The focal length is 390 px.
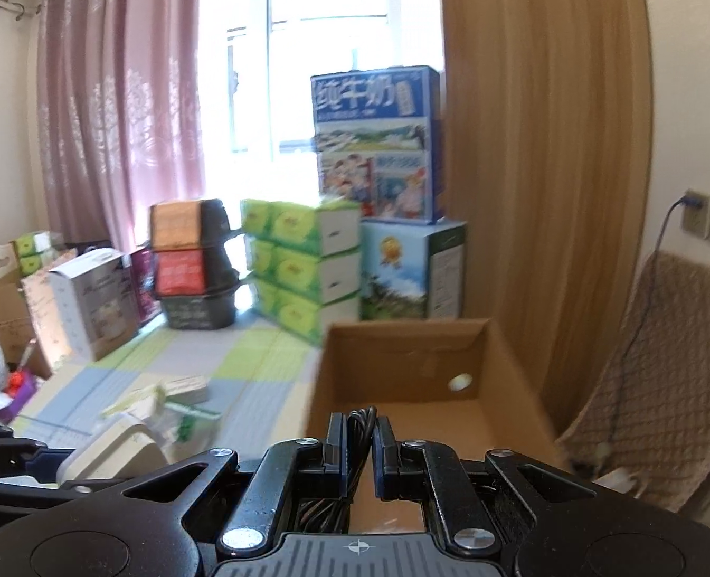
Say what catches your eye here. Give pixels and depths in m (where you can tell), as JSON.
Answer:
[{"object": "box", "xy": [412, 366], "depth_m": 0.512}, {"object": "cable", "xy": [357, 424]}]

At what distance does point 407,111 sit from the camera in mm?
598

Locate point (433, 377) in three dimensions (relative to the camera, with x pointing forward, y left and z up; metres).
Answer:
(0.517, -0.106, -0.118)

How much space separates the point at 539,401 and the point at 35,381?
1.537 metres

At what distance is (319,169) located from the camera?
2.304 ft

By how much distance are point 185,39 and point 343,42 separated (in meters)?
0.682

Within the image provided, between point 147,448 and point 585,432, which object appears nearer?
point 147,448

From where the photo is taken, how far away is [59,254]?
1.261 metres

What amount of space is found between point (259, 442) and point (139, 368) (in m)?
0.315

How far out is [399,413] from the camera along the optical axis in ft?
1.691

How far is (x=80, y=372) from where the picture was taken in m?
0.613

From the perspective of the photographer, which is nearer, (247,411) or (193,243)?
(247,411)

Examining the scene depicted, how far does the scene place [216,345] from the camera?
27.80 inches

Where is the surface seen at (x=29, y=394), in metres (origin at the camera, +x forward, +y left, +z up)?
(0.897, 1.023, -0.296)

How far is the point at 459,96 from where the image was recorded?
67.4cm

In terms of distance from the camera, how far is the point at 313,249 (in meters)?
0.621

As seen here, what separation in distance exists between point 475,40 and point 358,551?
0.811m

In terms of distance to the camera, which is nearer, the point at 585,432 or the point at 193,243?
the point at 193,243
